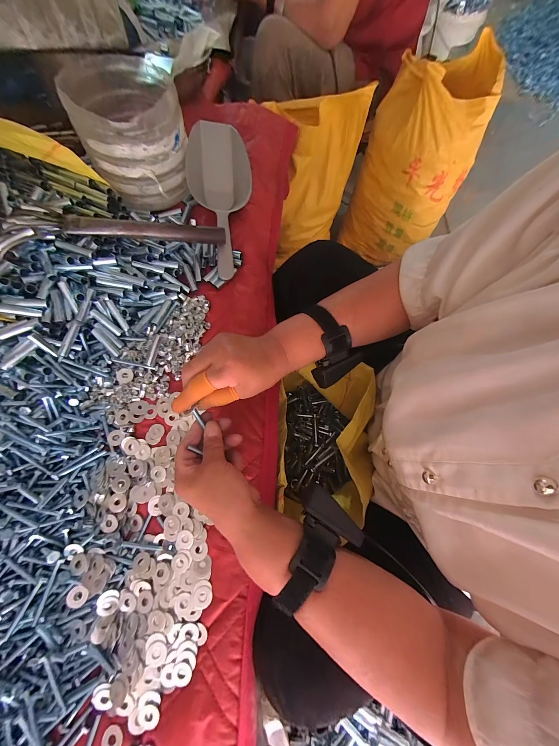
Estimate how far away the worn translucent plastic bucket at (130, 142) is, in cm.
44.1
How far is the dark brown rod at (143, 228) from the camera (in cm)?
41.4
